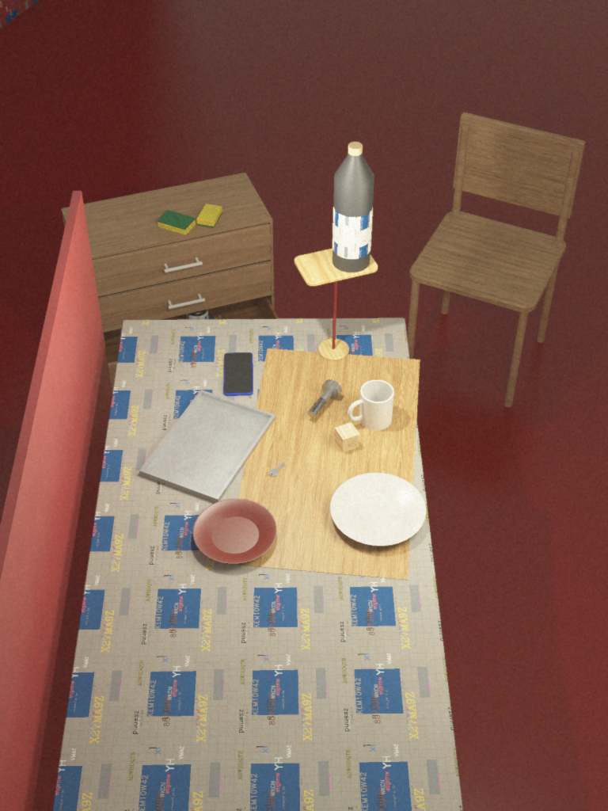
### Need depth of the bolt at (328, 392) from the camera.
2.79 m

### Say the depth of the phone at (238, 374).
2.87 m

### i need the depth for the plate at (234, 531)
2.52 m

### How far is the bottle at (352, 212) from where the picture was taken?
2.60 m

